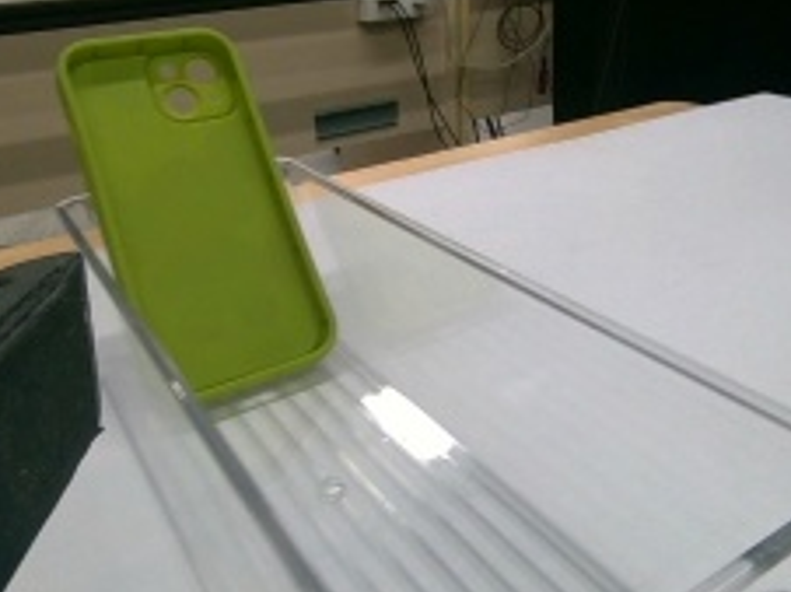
Operator: What would you say the width of the lime-green phone is (centimetres)? Leave out the unit.
Robot: 7.5
Operator: Estimate the physical length of the lime-green phone from the picture. Answer in centimetres. Leave out the unit.
Robot: 15.4
Operator: I'd like the distance from the camera to the lime-green phone. Answer in centimetres. Leave out the unit.
Robot: 30.6
